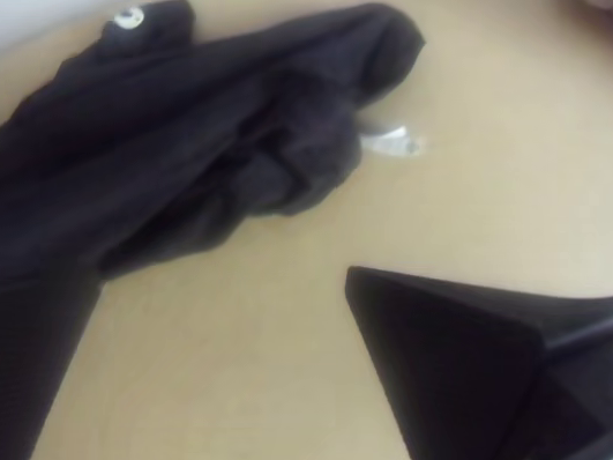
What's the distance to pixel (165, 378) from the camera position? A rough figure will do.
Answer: Approximately 196 millimetres.
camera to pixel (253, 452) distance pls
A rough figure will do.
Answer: I'd estimate 178 millimetres.
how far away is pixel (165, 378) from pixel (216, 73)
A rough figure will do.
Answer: Close to 166 millimetres.
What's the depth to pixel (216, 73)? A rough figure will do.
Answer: Close to 189 millimetres.
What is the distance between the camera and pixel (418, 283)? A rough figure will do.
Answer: Approximately 81 millimetres.
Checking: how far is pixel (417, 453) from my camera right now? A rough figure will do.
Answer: Somewhere near 77 millimetres.
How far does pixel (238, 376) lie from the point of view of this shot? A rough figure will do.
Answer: I'd say 192 millimetres.
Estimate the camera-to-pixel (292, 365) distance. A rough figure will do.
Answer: Estimated at 190 millimetres.
